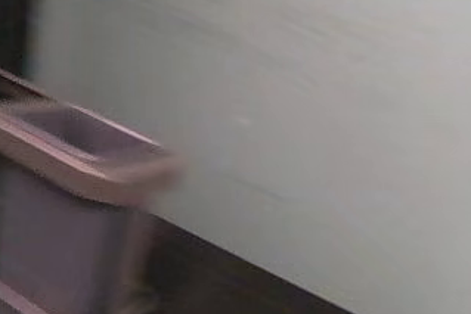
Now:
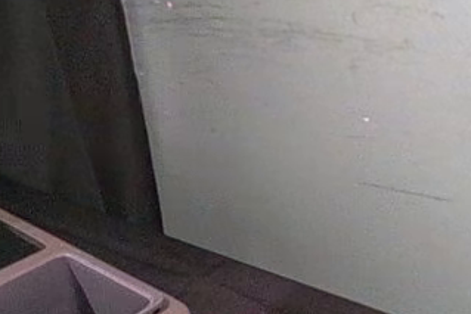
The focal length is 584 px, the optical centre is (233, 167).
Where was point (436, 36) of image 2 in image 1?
[317, 65]
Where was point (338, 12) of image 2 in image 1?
[244, 22]
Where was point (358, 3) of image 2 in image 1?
[263, 20]
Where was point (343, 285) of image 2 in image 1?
hidden
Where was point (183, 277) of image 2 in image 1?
hidden
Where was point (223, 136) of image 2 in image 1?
[106, 103]
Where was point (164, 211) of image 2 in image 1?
hidden
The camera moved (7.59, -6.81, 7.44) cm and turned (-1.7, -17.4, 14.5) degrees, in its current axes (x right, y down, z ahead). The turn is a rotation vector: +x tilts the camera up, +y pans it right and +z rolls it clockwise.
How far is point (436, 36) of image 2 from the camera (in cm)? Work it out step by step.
Match in image 1: (317, 65)
Lens distortion: small
Corrected for the turn = (317, 65) rotated by (1.7, 17.4, -14.5) degrees = (477, -6)
Disparity in y = -6 − 36 = -42 px
Pixels from centre = -6 − 167 = -173 px
Depth = (focal length × move down − pixels from centre × move ahead) / disparity = (584 × (-6.81) − (-173) × 7.44) / (-42) = (-3977.04 − (-1287.12)) / (-42) = -2689.92 / (-42) = 64.0 cm
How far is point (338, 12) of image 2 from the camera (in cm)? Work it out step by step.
Match in image 1: (244, 22)
Lens distortion: small
Corrected for the turn = (244, 22) rotated by (1.7, 17.4, -14.5) degrees = (385, -24)
Disparity in x = 385 − 338 = 47 px
Pixels from centre = 385 − 233 = 152 px
Depth = (focal length × move right − pixels from centre × move ahead) / disparity = (584 × 7.59 − 152 × 7.44) / 47 = (4432.56 − 1130.88) / 47 = 3301.68 / 47 = 70.2 cm
